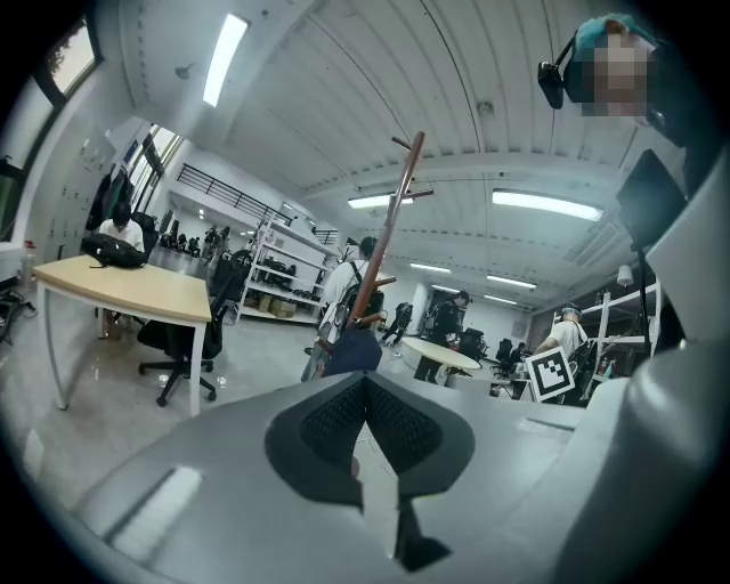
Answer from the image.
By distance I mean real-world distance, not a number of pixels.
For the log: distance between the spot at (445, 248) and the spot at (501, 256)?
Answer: Taking depth into account, the spot at (445, 248) and the spot at (501, 256) are 1.35 metres apart.
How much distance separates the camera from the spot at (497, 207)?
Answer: Looking through the camera, the spot at (497, 207) is about 1.99 metres away.
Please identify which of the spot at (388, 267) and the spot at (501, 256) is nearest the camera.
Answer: In this photo, of the spot at (388, 267) and the spot at (501, 256), the one closer to the camera is the spot at (501, 256).
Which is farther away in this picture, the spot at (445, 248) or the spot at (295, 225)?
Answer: Of the pair the spot at (445, 248) and the spot at (295, 225), the one farther out is the spot at (295, 225).
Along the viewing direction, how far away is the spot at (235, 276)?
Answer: The spot at (235, 276) has a depth from the camera of 0.98 metres.
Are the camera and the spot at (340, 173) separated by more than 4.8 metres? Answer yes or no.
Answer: No.
